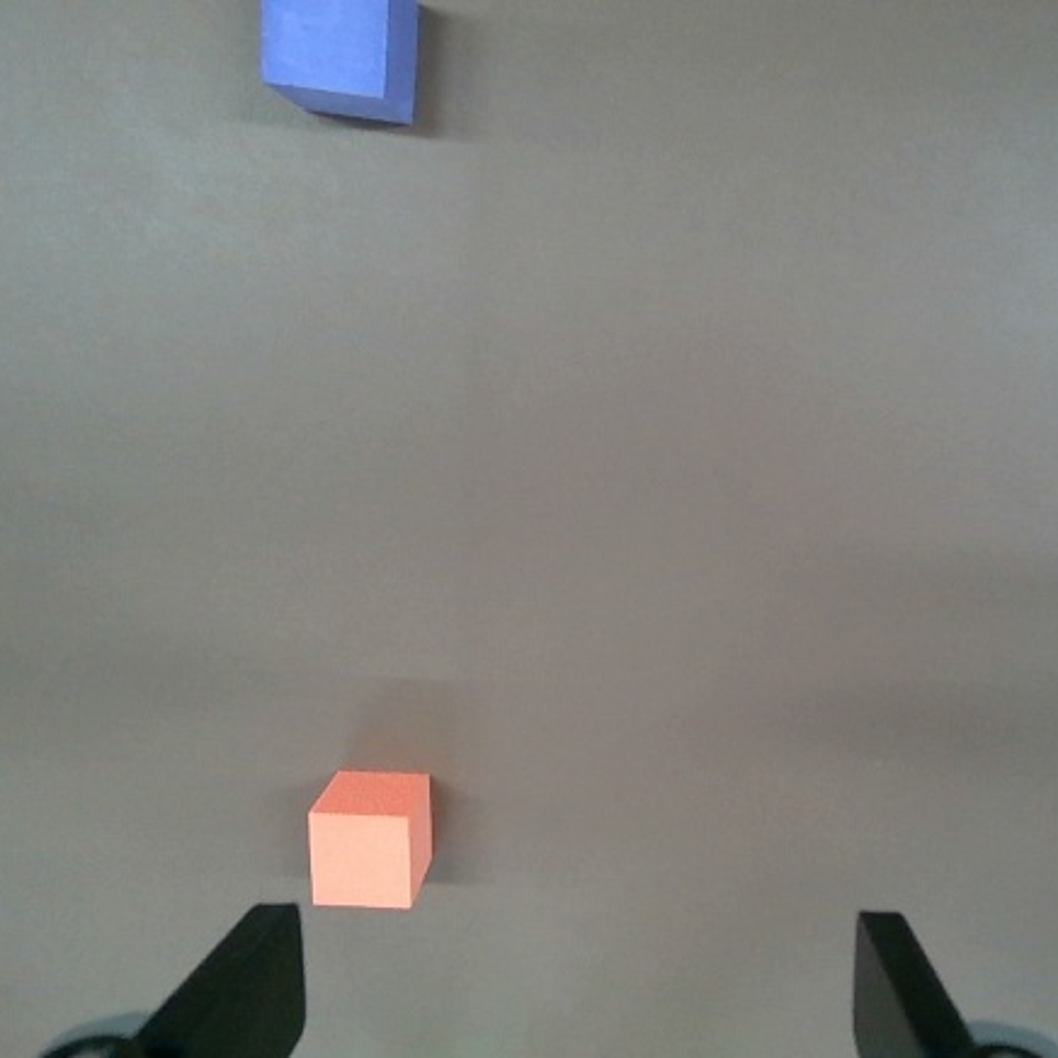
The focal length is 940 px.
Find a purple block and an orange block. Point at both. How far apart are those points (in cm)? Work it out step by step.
Purple block: pixel (340, 54), depth ≈ 44.8 cm
Orange block: pixel (370, 840), depth ≈ 56.0 cm
Offset in the image plane ≈ 40.8 cm
Depth offset = 56.0 - 44.8 = 11.2 cm
Distance = √(offset in the image plane² + depth offset²) = √(40.8² + 11.2²) = 42.3 cm
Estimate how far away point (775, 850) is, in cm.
62.8
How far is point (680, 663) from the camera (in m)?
0.593
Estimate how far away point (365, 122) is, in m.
0.509
